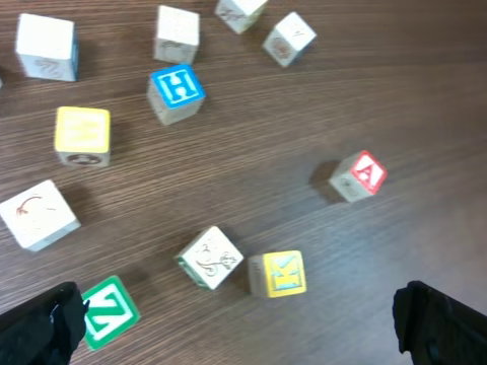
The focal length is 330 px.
To slide the yellow-topped cube @ <82, 137> to the nearest side edge of the photo, which way should it move, left or right? Left
Should a rope on the pale cube @ <37, 214> be pulled rightwards to centre it in the frame? Yes
